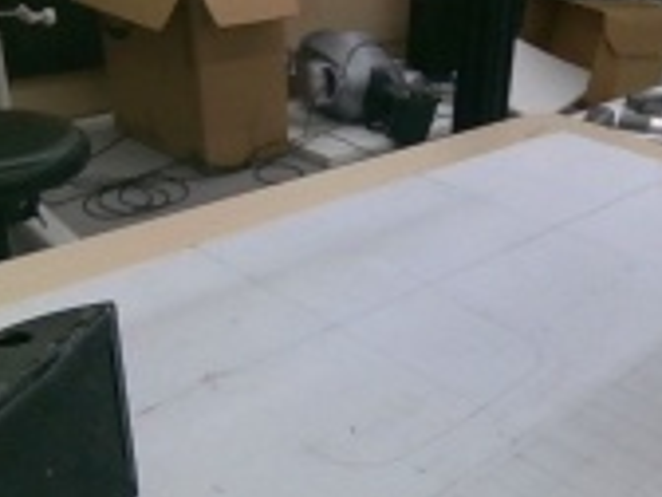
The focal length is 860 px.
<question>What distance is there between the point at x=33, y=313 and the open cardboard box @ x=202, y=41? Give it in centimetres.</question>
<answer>190 cm</answer>
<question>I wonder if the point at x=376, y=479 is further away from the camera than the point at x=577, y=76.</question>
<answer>no</answer>
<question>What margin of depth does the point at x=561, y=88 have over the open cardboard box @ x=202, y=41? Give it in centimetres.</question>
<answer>41 cm</answer>
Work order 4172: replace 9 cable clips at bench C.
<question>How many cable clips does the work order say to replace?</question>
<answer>9 cable clips</answer>
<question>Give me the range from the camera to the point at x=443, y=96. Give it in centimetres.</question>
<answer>271 cm</answer>
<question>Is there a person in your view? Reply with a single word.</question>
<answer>No</answer>
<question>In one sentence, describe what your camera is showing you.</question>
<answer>A large white-topped table with a wooden edge fills most of the view, with a dark object at the lower left and cardboard boxes, a round stool, cables and some equipment on the floor behind it.</answer>
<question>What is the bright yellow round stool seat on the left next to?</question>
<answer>The round stool seat on the left is dark, not bright yellow, and it is near a cardboard box.</answer>
